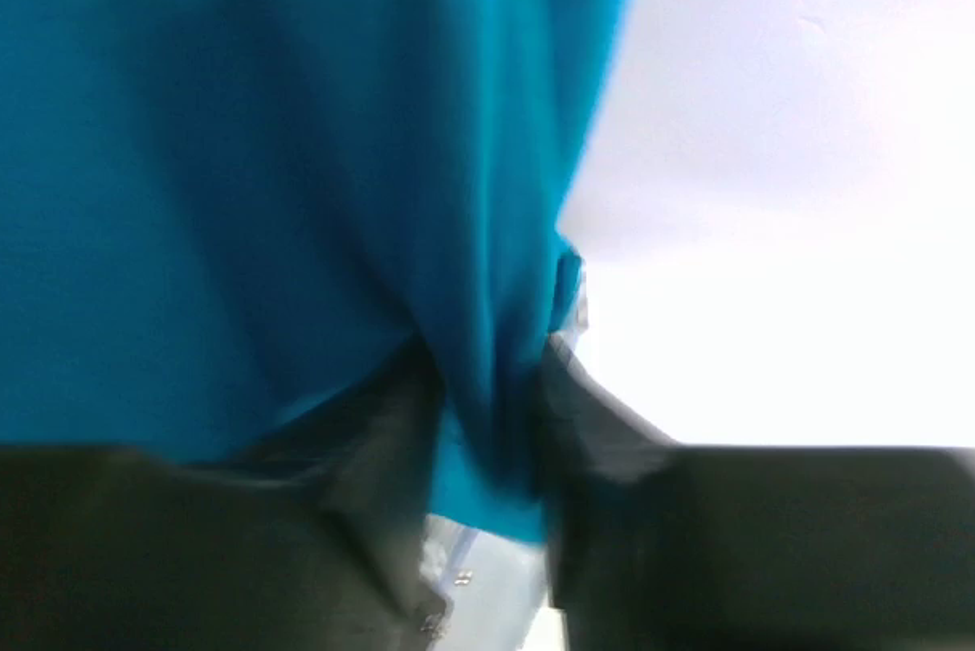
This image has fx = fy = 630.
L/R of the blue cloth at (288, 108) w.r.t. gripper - left
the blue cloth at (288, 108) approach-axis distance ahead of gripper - 0.018 meters
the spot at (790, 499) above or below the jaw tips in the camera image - below
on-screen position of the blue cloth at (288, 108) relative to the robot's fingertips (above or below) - above
